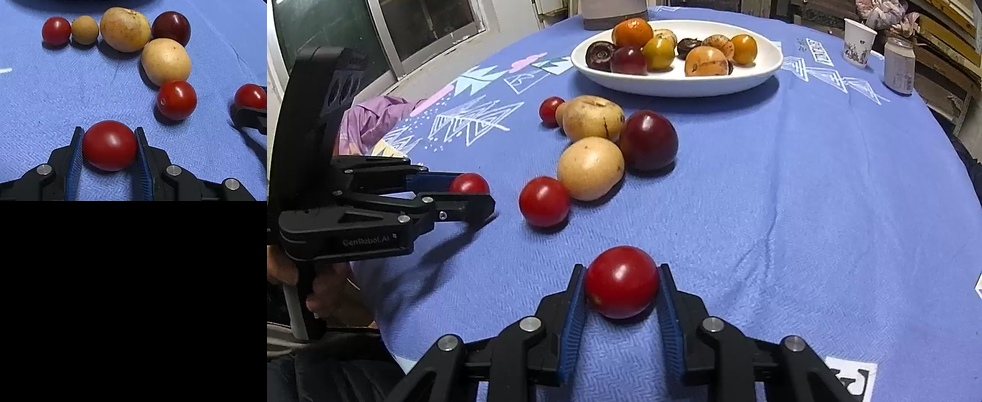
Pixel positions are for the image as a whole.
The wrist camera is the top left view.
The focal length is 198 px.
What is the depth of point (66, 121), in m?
0.138
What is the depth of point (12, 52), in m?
0.170
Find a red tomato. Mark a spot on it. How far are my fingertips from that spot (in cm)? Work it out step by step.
Where the fingertips would meet: pixel (109, 134), depth ≈ 13.1 cm
Red tomato: pixel (110, 145), depth ≈ 10.1 cm
Forward = object depth − fingertip depth = 10.1 − 13.1 = -3.0 cm
Right of the fingertips ≈ 0.0 cm
Down from the fingertips ≈ -0.2 cm
Total distance = √(forward² + right² + down²) = √((-3.0)² + 0.0² + (-0.2)²) = 3.0 cm
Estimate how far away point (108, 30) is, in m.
0.161
